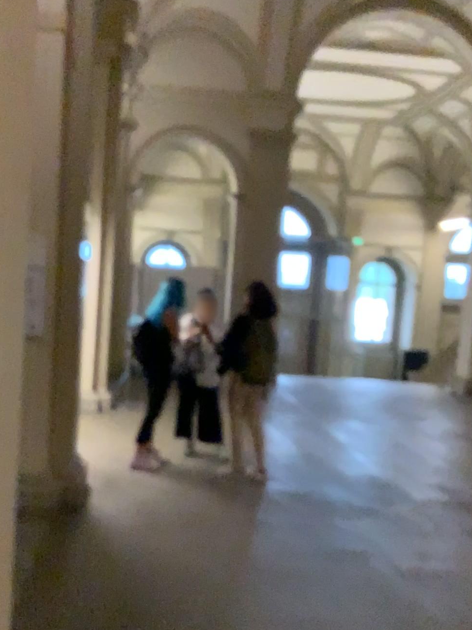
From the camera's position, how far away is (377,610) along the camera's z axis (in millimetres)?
3899

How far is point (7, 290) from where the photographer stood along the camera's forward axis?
1.59m

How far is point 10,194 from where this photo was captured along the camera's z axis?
5.11 ft

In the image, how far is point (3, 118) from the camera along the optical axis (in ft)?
4.68

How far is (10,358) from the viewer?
5.49 feet

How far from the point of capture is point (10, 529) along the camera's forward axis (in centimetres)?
176

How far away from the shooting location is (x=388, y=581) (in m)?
4.31
